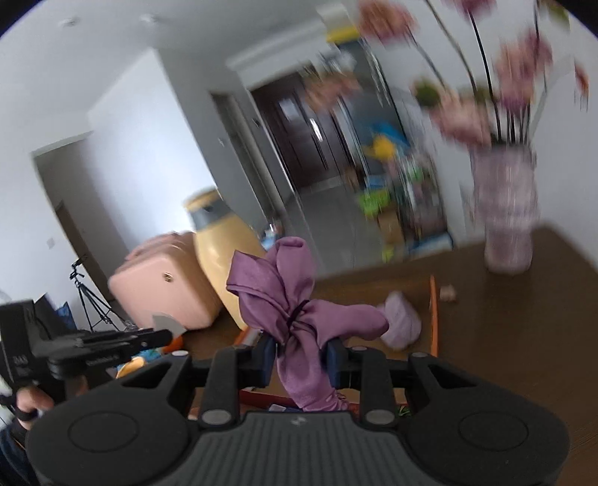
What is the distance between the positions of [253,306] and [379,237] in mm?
2428

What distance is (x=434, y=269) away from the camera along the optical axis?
55.0 cm

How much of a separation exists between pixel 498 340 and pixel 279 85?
190.44 inches

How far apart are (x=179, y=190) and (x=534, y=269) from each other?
3143 millimetres

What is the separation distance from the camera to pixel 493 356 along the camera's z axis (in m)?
0.32

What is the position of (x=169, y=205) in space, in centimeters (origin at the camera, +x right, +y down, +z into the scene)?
(-152.3, -72.4, 294.9)

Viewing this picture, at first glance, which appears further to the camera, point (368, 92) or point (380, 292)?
point (368, 92)

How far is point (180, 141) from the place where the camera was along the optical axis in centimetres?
252.3

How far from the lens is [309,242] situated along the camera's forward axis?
299.2 cm

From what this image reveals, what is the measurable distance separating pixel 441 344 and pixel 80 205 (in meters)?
4.65

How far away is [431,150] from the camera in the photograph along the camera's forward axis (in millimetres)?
1663

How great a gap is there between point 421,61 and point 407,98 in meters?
0.79

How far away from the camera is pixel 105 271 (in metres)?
3.77

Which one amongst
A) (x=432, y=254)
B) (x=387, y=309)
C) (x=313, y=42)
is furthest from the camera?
(x=313, y=42)

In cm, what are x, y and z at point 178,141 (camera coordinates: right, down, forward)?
(-128.0, -133.2, 252.1)

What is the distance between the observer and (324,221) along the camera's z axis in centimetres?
332.7

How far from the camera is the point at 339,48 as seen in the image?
2193 mm

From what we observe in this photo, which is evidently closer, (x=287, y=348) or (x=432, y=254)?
(x=287, y=348)

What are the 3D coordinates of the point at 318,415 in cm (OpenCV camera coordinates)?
(0.5, 3.6, 6.2)

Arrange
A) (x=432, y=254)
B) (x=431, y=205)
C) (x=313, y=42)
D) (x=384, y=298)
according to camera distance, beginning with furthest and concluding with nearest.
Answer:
(x=313, y=42) → (x=431, y=205) → (x=432, y=254) → (x=384, y=298)

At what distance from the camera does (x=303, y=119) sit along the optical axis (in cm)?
421.0

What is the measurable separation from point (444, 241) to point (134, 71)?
135.55 inches

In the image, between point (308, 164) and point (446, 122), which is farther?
point (308, 164)
